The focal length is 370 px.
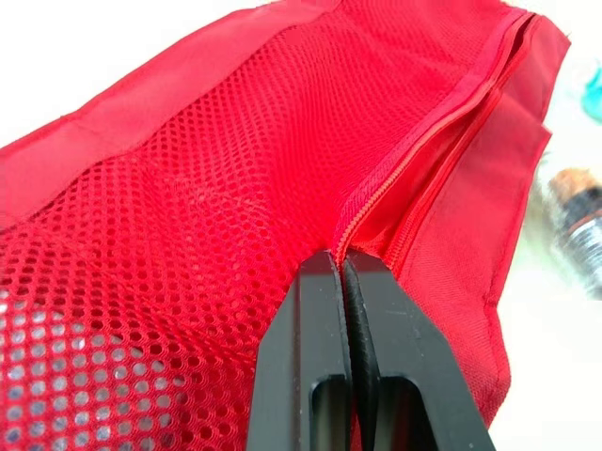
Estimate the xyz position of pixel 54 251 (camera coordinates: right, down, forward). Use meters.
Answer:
(-0.064, 0.006, 0.095)

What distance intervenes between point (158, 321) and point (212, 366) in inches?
0.68

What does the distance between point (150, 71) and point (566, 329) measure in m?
0.190

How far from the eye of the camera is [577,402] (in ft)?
0.406

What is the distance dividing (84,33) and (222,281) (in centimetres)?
17.2

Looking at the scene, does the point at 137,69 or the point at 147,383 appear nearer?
the point at 147,383

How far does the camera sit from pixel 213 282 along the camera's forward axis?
99mm

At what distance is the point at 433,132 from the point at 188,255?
89mm

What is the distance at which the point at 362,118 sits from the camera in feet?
0.478

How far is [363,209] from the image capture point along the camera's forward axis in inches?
3.94

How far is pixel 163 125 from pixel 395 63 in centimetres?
10.5

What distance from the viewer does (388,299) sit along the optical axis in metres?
0.070

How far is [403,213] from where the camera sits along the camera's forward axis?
0.115 metres

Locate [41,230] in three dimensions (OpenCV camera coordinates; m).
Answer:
(-0.070, 0.001, 0.098)

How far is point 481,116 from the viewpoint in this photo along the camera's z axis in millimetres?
148

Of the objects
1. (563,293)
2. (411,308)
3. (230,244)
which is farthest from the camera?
(563,293)

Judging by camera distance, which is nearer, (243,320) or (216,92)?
(243,320)

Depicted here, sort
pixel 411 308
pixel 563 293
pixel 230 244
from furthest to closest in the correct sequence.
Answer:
pixel 563 293
pixel 230 244
pixel 411 308

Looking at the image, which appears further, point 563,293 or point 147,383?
point 563,293

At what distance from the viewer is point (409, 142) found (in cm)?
12.4

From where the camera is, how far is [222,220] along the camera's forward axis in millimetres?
110

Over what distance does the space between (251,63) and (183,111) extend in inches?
1.48

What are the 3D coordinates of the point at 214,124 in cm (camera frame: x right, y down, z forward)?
(-3.2, -3.7, 13.4)
